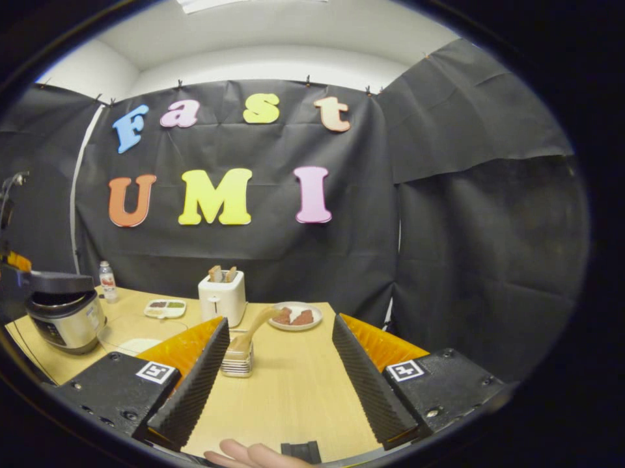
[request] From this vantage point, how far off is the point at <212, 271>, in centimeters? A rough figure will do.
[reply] 61 cm
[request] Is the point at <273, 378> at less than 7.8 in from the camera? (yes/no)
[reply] no
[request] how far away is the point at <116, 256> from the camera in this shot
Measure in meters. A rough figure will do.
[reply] 0.72 m
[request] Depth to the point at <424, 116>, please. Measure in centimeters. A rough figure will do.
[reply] 73 cm
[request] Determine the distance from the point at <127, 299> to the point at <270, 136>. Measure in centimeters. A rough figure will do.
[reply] 110 cm
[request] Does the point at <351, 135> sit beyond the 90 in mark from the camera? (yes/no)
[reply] no
